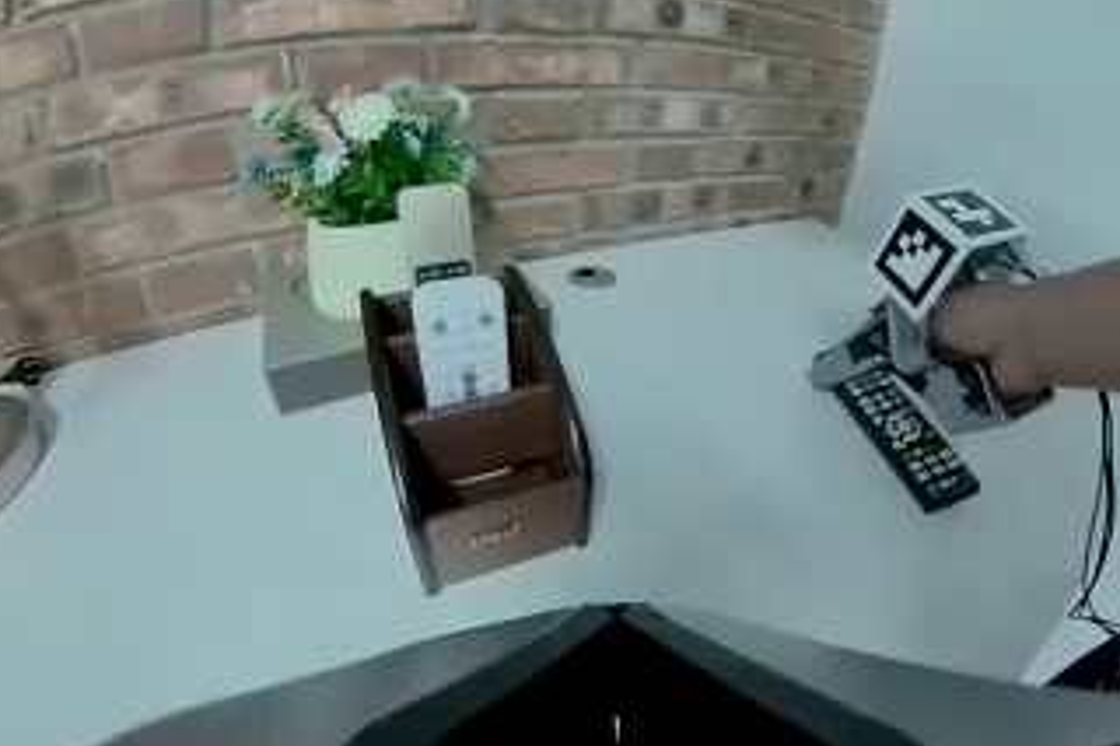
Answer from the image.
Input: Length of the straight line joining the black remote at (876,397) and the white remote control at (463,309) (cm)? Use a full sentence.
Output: The distance separating the black remote at (876,397) and the white remote control at (463,309) is roughly 34.8 cm.
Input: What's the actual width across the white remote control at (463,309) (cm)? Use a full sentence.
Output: Measured across, the white remote control at (463,309) comes to 4.8 cm.
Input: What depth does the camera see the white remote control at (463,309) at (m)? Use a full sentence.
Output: In camera coordinates, the white remote control at (463,309) has a depth of 0.275 m.
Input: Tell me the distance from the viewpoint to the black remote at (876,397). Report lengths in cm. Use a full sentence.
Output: The depth of the black remote at (876,397) is 42.6 cm.
